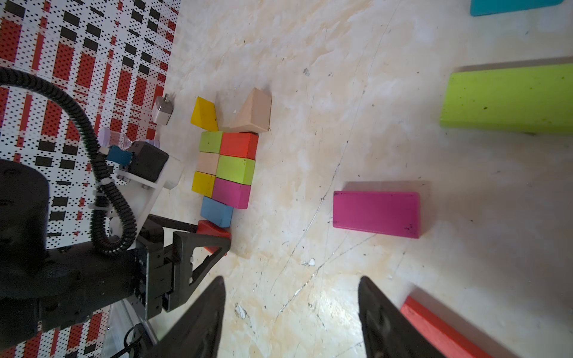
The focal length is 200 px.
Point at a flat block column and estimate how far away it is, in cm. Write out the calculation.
Position in the image: (235, 170)
Edge pixels: (233, 181), (237, 157)
Size in the image = √((237 − 233)² + (181 − 157)²) = 24 px
Actual size ≈ 3.0 cm
Distance = focal length × actual size / size in the image = 200 × 3.0 / 24 = 25.0 cm
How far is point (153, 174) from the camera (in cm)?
19.6
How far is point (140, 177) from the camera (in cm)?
18.8
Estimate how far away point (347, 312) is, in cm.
16.4
